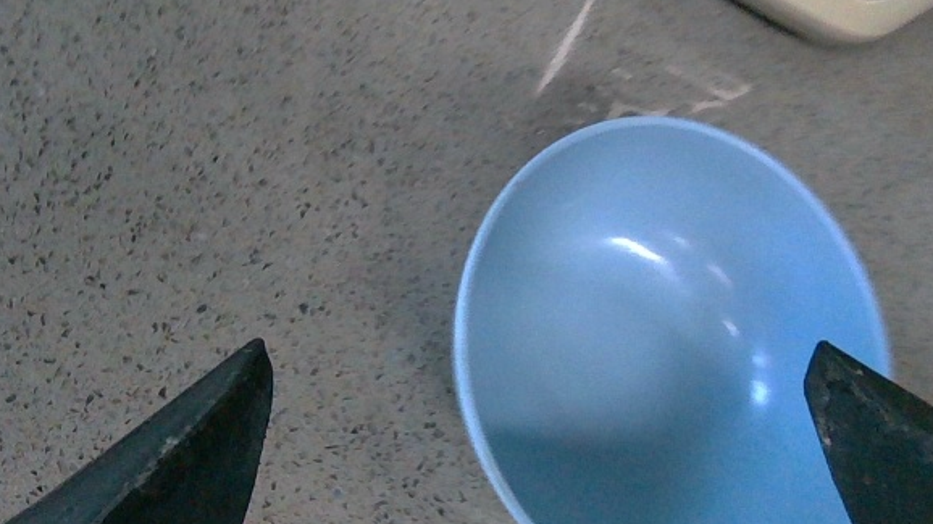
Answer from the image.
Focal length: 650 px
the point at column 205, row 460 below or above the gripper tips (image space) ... below
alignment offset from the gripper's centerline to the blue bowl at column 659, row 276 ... 5.8 centimetres to the right; 6.2 centimetres down
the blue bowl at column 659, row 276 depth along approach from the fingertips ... 11.5 centimetres
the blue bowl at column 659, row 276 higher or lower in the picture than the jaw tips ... higher
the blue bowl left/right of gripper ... right
